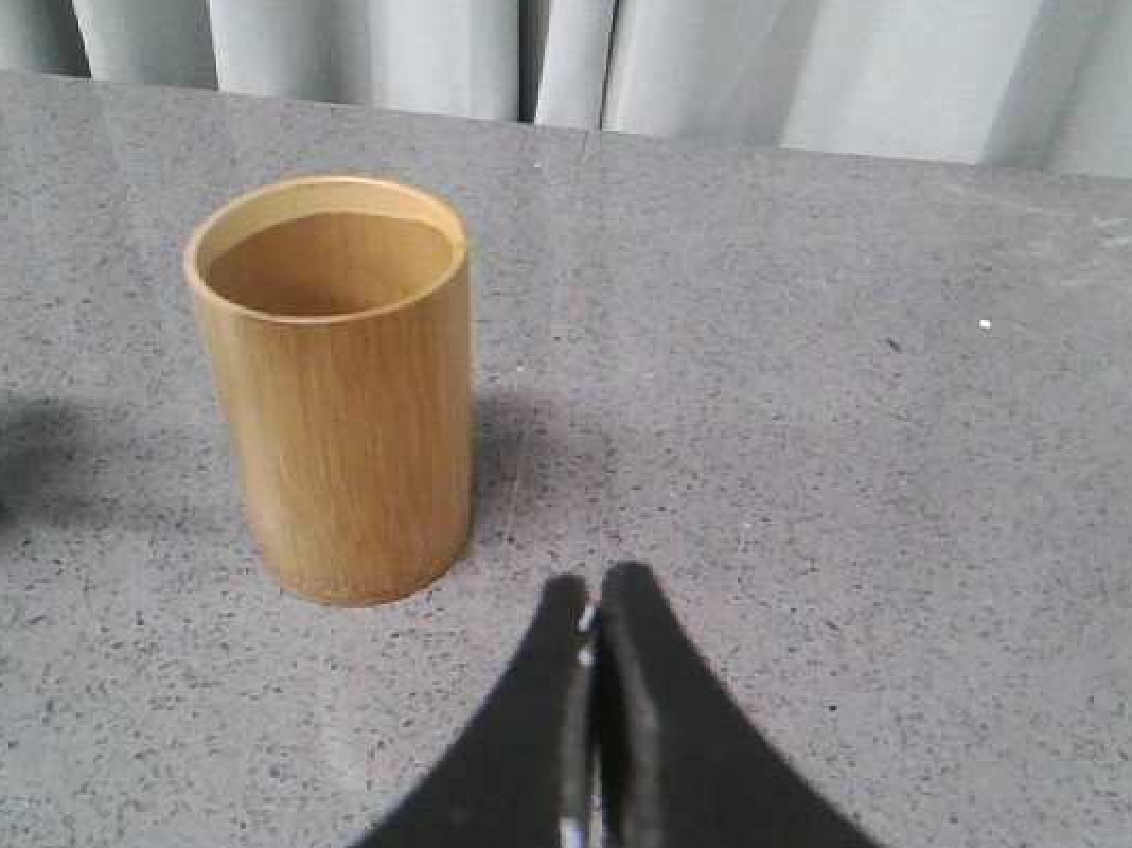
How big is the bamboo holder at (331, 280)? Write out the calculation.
Physical span ~ 14.6 cm
Edges: (306, 178), (414, 590)
Apparent span = sqrt((414 - 306)**2 + (590 - 178)**2) = 426 px
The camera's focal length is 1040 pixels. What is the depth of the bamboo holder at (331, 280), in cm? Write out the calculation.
Distance from the camera = focal length * physical span / apparent span = 1040 * 14.6 / 426 = 35.6 cm
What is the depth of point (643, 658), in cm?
9.1
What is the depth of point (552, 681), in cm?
8.7
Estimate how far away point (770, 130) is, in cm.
68.2
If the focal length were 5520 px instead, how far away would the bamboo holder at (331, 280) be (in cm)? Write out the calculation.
Distance from the camera = focal length * physical span / apparent span = 5520 * 14.6 / 426 = 189.2 cm
